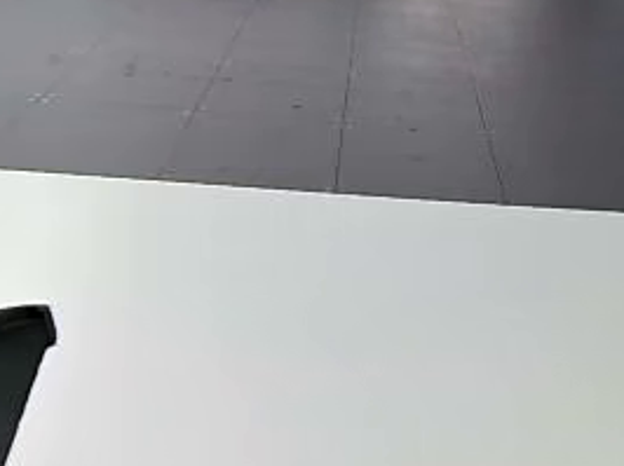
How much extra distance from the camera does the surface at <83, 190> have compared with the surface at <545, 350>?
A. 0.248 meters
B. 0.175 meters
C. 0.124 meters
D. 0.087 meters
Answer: C
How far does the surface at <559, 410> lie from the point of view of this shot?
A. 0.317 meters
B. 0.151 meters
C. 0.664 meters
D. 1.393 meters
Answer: A
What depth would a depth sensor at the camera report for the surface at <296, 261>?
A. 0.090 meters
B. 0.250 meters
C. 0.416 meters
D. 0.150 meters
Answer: C
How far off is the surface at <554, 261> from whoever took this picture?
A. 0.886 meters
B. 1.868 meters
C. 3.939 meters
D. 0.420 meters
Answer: D
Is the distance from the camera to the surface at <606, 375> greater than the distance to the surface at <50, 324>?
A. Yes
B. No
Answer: A
